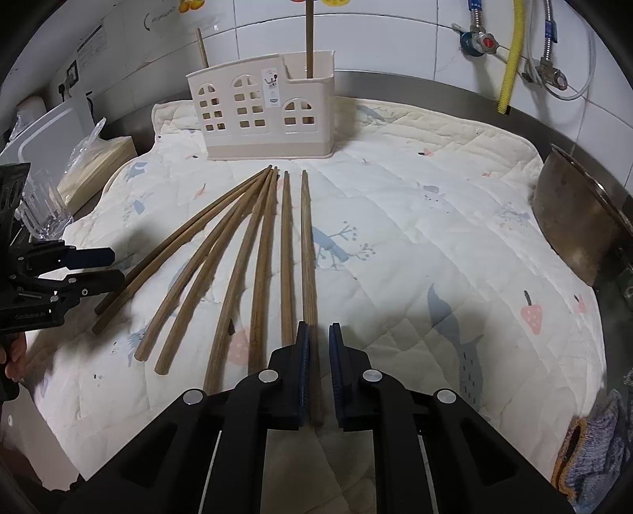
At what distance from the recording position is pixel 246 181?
251 millimetres

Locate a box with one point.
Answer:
(99,170)

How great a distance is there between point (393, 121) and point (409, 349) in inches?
12.96

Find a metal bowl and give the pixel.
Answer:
(574,225)

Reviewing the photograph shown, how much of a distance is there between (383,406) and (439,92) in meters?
0.399

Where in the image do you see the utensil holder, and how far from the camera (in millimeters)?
[263, 115], 249 millimeters

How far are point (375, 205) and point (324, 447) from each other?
7.73 inches

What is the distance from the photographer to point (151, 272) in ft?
0.568

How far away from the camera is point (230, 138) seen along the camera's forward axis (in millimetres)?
281

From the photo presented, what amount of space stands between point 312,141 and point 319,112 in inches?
1.57

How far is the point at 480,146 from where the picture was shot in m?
0.277

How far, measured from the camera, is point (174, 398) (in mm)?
108

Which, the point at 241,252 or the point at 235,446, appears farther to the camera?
the point at 241,252

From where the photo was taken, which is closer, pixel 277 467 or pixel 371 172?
pixel 277 467

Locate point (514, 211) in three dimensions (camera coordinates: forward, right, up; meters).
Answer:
(0.213, 0.236, 0.069)

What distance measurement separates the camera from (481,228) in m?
0.193

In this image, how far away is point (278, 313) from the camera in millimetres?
146

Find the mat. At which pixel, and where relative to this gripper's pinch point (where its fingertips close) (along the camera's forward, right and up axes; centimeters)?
(415, 245), offset (5.0, 7.7, 5.5)

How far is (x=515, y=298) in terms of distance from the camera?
0.139 m

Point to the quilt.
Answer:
(435,245)

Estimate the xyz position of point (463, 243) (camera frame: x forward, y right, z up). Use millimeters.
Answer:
(180, 125, 21)

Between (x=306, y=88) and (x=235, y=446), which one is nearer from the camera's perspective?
(x=235, y=446)
